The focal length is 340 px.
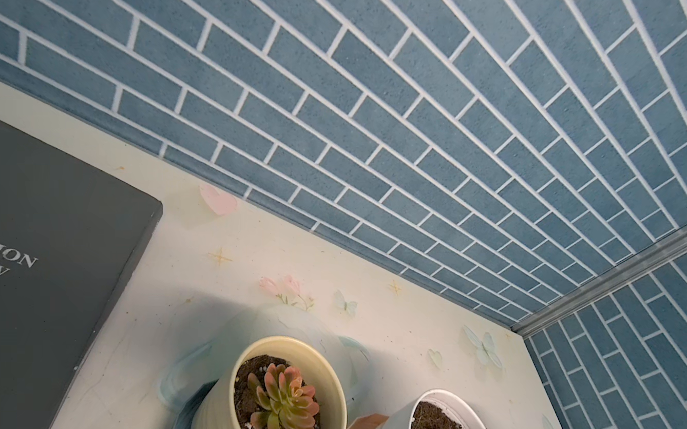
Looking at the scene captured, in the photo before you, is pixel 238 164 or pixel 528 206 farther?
pixel 528 206

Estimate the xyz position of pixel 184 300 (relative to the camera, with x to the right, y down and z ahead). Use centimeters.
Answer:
(-17.2, 9.0, 37.1)

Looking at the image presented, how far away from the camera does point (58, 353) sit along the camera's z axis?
250 mm

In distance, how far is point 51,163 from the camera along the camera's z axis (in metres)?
0.35

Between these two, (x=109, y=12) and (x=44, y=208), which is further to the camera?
(x=109, y=12)

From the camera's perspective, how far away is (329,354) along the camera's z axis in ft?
1.44

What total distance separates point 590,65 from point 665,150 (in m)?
0.23

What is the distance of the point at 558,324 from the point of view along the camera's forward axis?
0.82 m

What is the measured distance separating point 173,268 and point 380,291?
1.120ft

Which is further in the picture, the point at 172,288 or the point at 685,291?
the point at 685,291

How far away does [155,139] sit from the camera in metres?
0.51

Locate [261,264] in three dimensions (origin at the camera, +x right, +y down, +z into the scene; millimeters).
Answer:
(-113, 67, 473)

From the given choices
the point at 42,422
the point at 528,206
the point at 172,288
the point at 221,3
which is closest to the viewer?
the point at 42,422

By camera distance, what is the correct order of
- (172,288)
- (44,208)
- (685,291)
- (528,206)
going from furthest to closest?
1. (685,291)
2. (528,206)
3. (172,288)
4. (44,208)

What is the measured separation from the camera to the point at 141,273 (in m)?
0.36

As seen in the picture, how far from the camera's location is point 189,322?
357mm

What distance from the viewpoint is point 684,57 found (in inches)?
18.13

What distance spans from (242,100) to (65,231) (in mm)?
252

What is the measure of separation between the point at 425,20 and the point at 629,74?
0.29 meters

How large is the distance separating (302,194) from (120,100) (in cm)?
26.4

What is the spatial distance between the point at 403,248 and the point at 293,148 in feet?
0.91

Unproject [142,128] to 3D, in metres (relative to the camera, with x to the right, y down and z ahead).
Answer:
(-0.274, -0.106, 0.498)

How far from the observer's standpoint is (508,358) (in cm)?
74.2
